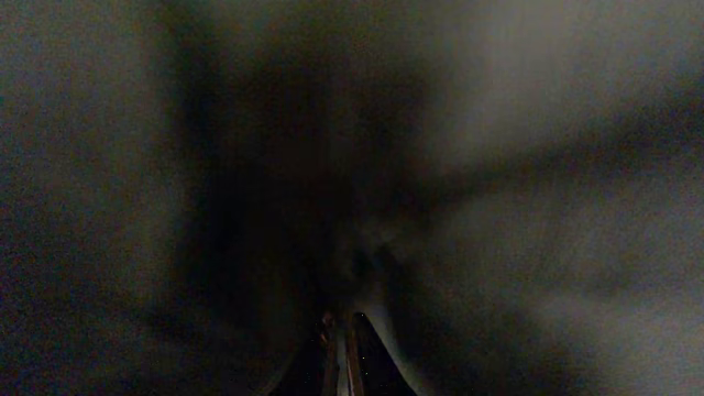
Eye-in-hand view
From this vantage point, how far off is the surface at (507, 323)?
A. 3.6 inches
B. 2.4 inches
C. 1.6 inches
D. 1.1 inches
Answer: A
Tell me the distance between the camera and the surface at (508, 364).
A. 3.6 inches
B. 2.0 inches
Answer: A
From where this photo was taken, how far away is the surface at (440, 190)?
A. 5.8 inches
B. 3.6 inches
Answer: B
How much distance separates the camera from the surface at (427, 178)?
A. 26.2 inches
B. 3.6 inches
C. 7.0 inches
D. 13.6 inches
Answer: B
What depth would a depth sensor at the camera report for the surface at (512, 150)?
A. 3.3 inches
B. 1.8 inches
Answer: A
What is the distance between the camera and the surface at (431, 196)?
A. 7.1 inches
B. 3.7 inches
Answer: B
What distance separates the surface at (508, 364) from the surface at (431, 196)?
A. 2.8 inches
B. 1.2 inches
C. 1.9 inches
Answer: C
